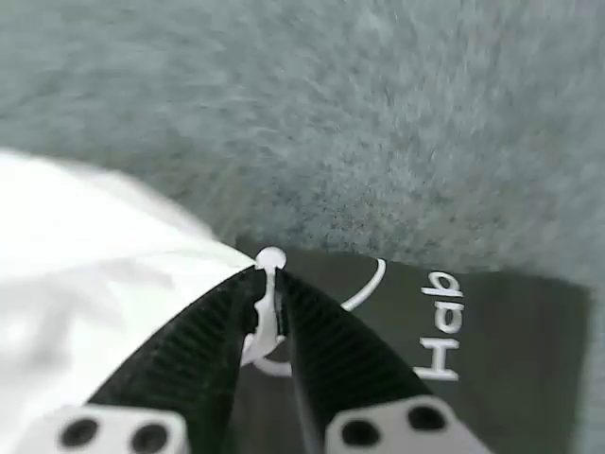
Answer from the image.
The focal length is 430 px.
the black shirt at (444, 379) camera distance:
0.186m.
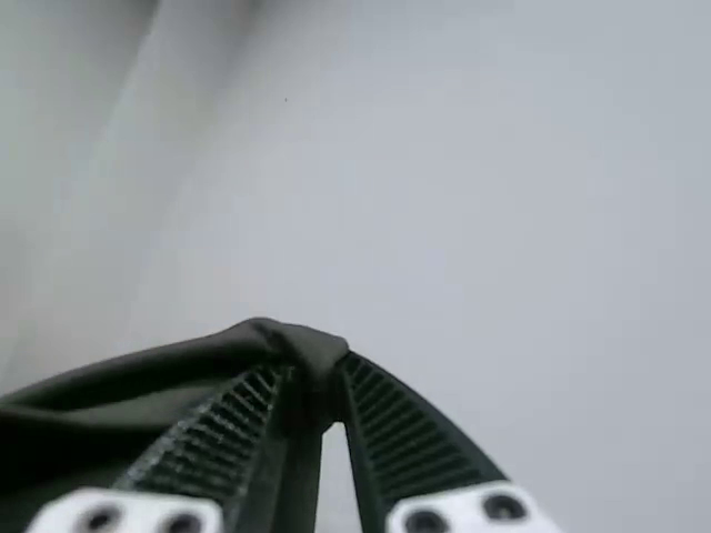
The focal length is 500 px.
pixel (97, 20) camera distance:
1.529m.
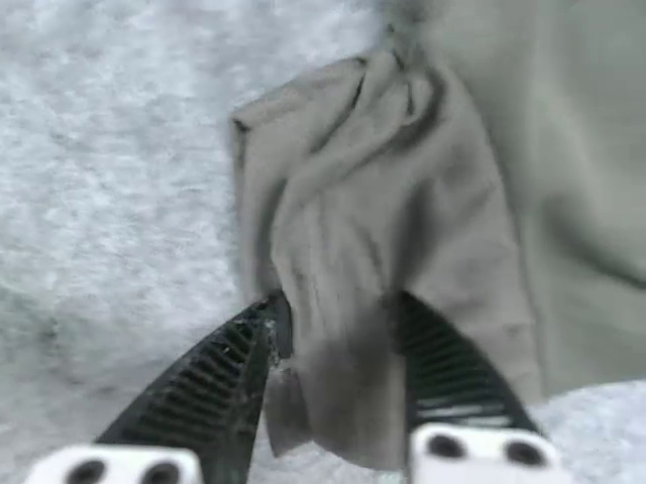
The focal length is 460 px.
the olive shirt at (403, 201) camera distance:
0.124m.
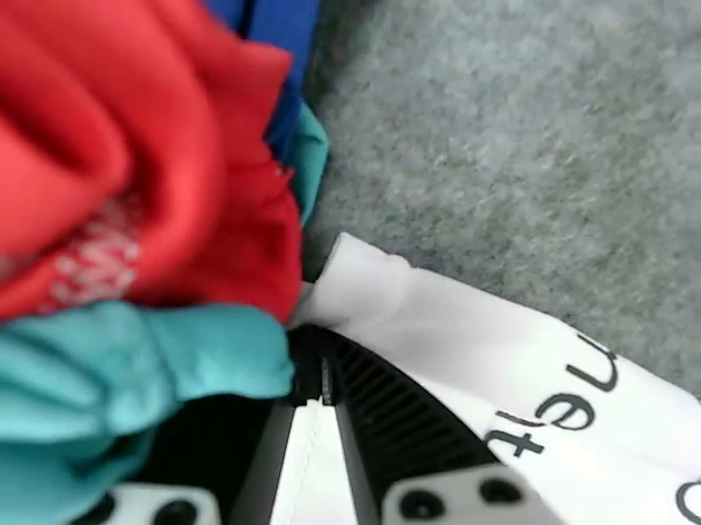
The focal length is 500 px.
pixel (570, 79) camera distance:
0.121m.
